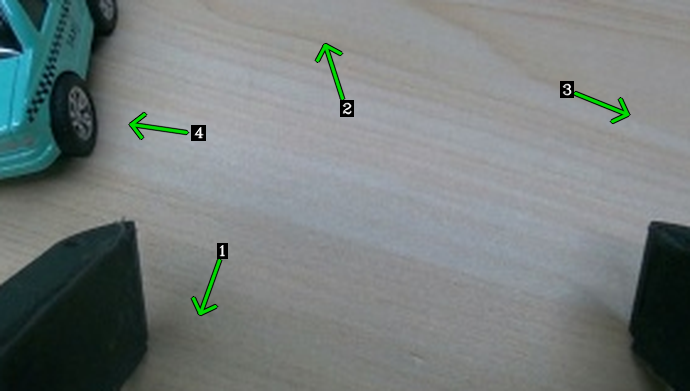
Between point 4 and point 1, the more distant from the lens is point 4.
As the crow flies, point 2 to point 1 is 7.1 cm.
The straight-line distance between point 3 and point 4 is 11.4 cm.
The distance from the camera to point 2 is 13.3 cm.
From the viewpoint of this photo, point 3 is 12.3 cm away.
